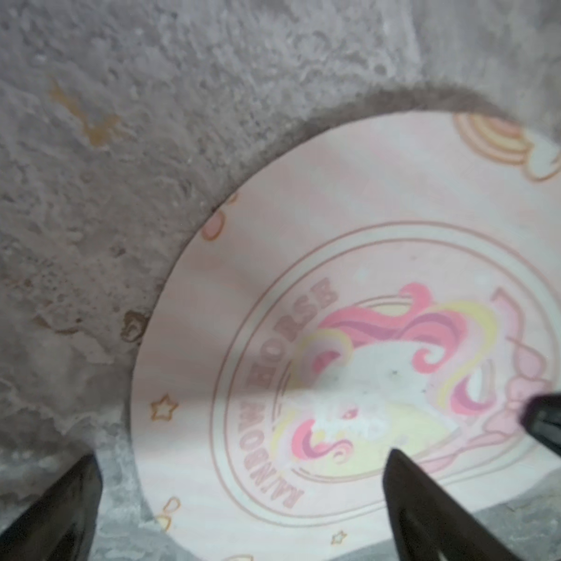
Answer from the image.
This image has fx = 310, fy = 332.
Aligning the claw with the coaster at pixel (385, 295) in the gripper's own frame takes 4.9 cm right and 3.7 cm up.
